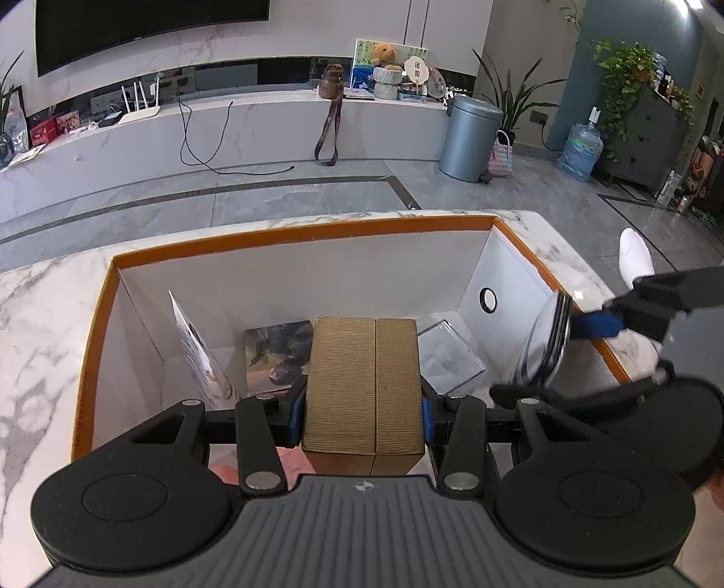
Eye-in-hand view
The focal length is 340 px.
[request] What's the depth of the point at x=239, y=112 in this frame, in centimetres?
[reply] Somewhere near 121.9 cm.
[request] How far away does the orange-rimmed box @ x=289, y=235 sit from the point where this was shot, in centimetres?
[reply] About 21.4 cm.
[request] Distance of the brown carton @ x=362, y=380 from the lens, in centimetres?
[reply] It's 12.0 cm away.
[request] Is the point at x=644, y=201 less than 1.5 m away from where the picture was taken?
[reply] No
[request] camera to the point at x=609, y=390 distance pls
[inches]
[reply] Maybe 4.2 in.
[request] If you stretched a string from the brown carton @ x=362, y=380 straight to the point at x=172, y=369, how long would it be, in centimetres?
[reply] About 20.9 cm apart.
